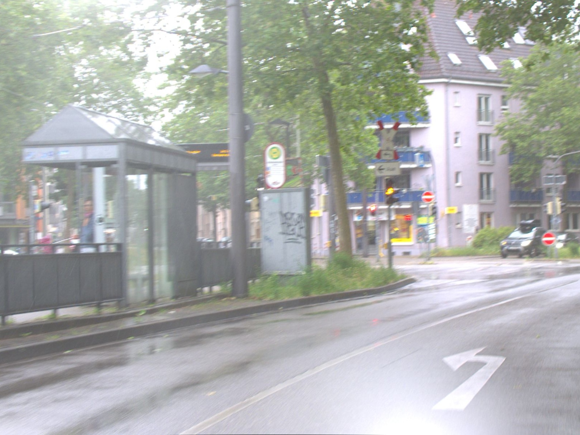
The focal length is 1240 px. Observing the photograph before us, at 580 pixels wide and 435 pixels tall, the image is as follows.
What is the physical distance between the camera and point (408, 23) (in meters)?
32.8

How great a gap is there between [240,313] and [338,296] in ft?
18.6

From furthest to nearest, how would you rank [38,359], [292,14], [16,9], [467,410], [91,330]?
1. [16,9]
2. [292,14]
3. [91,330]
4. [38,359]
5. [467,410]

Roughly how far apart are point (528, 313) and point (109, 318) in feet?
23.6

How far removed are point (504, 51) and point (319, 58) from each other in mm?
5335

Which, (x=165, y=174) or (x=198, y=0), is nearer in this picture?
(x=165, y=174)

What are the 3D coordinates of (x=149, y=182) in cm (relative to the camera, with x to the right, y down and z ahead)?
(-221, -54, 1947)

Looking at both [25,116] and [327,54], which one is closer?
[327,54]

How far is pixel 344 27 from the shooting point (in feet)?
107

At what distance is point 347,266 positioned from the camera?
3249 cm

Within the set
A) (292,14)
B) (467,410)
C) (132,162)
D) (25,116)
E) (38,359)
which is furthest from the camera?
(25,116)

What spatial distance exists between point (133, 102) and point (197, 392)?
225 feet

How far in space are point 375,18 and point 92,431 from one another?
25.6 meters

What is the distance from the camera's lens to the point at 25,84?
177 ft

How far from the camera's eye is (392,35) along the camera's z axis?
1338 inches

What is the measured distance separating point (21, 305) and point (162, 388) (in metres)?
5.04

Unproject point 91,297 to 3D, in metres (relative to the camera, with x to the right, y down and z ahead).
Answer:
(-2.74, 1.10, 17.11)

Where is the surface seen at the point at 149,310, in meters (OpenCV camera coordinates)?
(-2.11, 1.39, 18.65)

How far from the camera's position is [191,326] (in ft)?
61.6

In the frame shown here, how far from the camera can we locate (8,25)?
47.0m

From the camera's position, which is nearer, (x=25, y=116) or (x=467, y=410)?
(x=467, y=410)

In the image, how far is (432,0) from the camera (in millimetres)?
35980

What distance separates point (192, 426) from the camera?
27.8 feet
